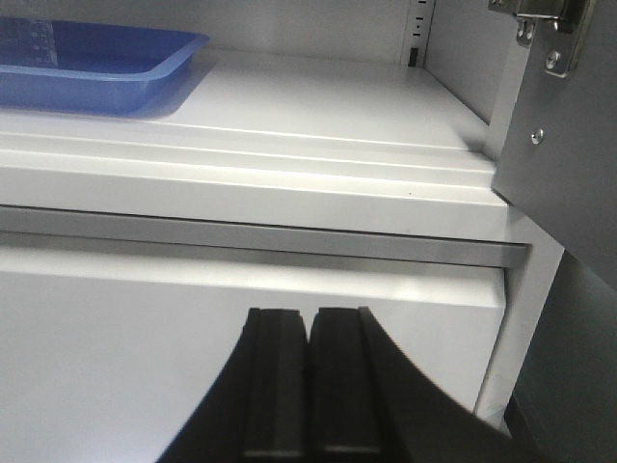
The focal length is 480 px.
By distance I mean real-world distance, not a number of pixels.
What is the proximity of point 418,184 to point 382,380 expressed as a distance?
218mm

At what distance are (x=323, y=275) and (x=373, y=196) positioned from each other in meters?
0.06

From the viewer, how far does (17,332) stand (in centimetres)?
30.9

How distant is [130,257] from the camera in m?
0.30

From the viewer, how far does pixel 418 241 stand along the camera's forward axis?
11.47 inches

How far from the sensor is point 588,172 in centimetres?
21.2

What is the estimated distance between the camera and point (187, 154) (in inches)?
11.51

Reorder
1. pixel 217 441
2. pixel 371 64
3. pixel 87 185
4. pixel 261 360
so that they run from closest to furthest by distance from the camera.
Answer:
pixel 217 441
pixel 261 360
pixel 87 185
pixel 371 64

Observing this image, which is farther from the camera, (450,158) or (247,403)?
(450,158)

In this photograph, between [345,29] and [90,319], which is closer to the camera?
[90,319]

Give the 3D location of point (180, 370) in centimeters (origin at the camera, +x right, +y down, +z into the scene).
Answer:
(-8.5, 10.5, 32.3)

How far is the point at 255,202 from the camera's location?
0.903 feet

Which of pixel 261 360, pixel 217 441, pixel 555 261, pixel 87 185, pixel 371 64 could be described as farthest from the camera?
pixel 371 64

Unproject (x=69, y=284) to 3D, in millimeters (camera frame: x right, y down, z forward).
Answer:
(-145, 42, 294)

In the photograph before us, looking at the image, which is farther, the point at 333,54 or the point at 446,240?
the point at 333,54

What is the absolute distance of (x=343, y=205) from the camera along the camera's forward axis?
277 millimetres

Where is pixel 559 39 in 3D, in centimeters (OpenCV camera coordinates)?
(12.1, -8.5, 23.1)

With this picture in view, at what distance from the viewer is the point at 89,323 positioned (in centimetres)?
30.6

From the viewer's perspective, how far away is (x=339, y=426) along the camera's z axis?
75mm

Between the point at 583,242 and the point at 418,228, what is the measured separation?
0.299ft

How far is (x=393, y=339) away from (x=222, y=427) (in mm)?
245

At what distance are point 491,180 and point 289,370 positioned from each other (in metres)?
0.25

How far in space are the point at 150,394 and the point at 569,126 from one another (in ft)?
1.00
